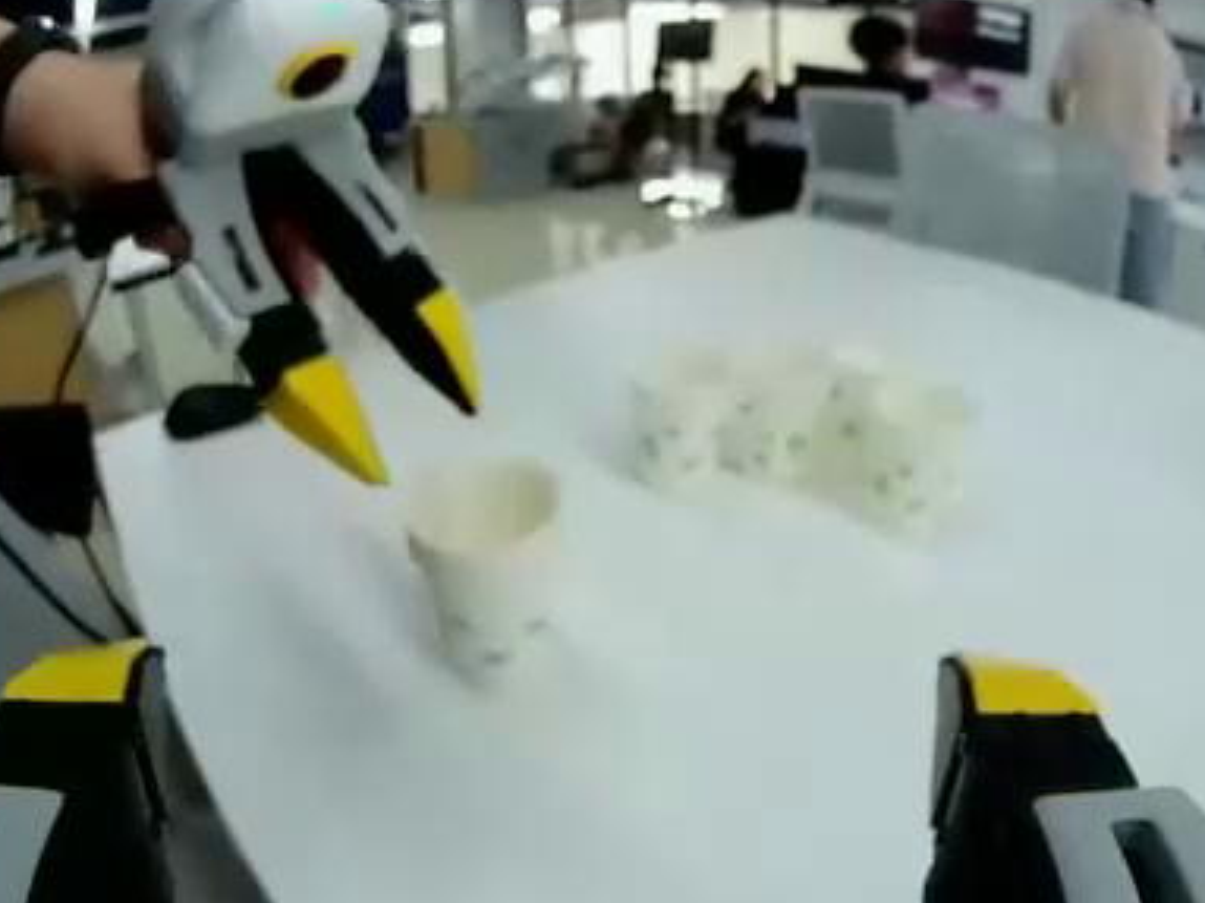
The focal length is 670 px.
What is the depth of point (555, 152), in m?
5.71
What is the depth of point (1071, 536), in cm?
34.8
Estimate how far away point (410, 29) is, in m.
5.61
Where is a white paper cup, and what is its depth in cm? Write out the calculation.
Pixel: (486, 520)
Endpoints: (425, 576), (560, 566)
Apparent size = √((560 - 425)² + (576 - 566)²) = 135 px
Actual size ≈ 5.7 cm
Distance = focal length × actual size / apparent size = 670 × 5.7 / 135 = 28.3 cm
